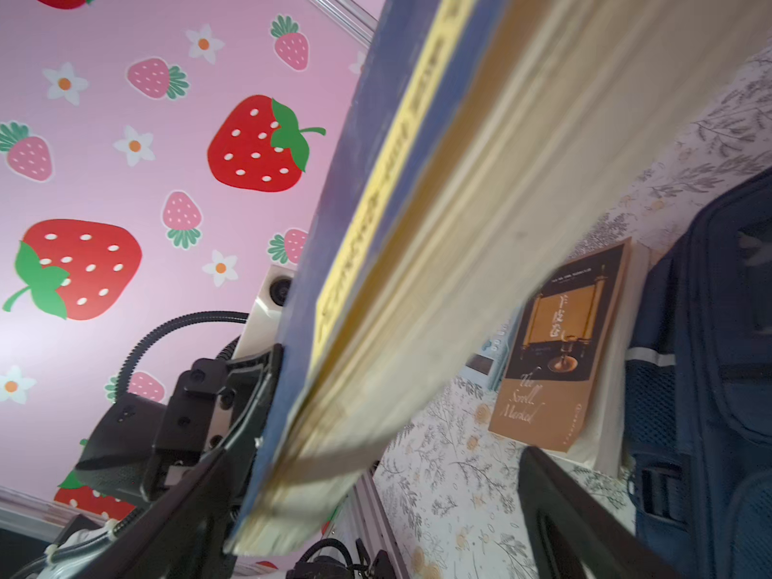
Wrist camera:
Would packing the brown paperback at (566, 318) away shrink the tally of items left of the gripper in the camera's view?
A. yes
B. no

B

Which way should the bag at (736, 352) be pushed to move it toward the middle of the photo, right or left?
A. right
B. left

B

Suppose the right side of the image were blacked out. Would the brown paperback at (566, 318) be hidden?
A. yes
B. no

A

